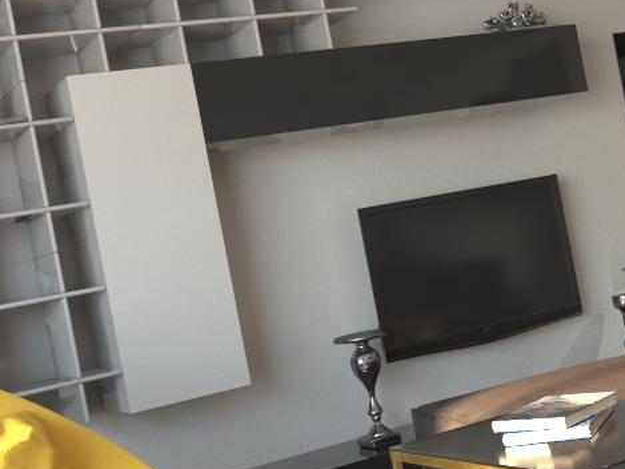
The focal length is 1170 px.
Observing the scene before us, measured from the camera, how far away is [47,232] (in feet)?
14.3

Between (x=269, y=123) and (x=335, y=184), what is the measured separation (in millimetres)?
634

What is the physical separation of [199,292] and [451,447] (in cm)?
247

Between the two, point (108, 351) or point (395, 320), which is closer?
point (108, 351)

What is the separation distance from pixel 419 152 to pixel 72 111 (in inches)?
68.6

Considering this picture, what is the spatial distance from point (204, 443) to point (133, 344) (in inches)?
27.5

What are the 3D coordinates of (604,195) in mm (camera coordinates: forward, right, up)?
(5899, 1484, 200)

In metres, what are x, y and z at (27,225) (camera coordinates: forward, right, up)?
(4.65, -1.12, 0.03)

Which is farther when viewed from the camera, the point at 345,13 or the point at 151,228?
the point at 345,13

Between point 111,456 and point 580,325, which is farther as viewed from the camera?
point 580,325

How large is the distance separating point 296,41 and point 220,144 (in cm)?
69

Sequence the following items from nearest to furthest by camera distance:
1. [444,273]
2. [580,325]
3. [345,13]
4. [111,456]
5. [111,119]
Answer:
[111,456], [111,119], [345,13], [444,273], [580,325]

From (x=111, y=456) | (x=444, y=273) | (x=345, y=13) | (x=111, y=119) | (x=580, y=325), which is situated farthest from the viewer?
(x=580, y=325)

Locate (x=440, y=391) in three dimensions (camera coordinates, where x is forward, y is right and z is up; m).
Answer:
(5.40, 0.59, -0.72)

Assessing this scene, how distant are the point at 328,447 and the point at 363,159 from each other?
51.2 inches

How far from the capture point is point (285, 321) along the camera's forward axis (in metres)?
5.11

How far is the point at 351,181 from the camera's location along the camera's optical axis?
17.4 ft

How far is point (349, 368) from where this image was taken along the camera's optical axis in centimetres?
521

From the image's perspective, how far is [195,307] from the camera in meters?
4.54

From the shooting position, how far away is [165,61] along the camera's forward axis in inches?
189

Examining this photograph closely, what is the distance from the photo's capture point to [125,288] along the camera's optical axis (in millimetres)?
4429

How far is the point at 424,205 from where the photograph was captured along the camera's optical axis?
5.29 metres

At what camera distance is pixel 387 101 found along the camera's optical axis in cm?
497
